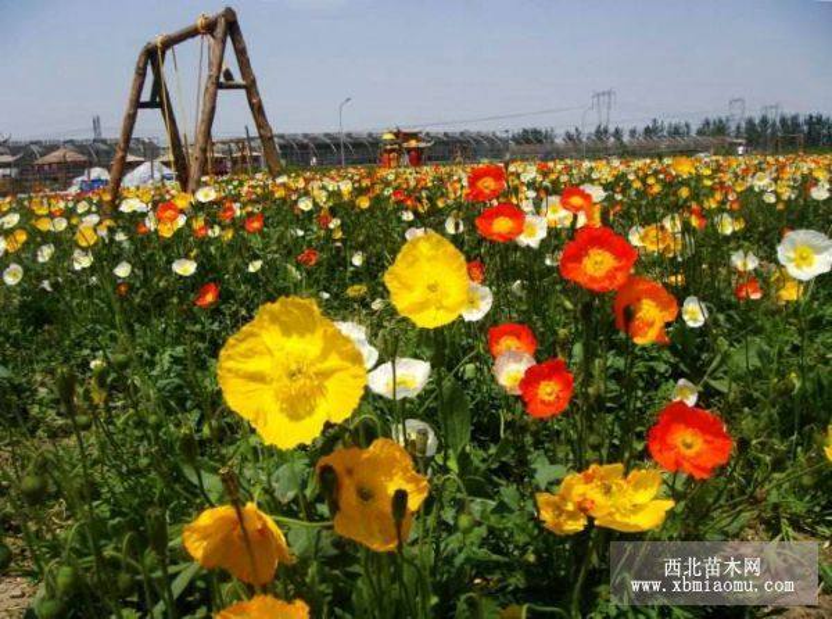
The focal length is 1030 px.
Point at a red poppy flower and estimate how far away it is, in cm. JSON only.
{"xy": [689, 440], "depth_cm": 76.0}
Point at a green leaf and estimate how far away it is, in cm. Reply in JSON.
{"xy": [455, 417], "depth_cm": 94.7}
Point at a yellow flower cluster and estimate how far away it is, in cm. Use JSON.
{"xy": [605, 501], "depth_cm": 71.6}
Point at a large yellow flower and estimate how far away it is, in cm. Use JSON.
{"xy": [291, 372], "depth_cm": 64.4}
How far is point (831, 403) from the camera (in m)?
1.082
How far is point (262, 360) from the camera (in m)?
0.644
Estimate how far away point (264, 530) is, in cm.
61.5
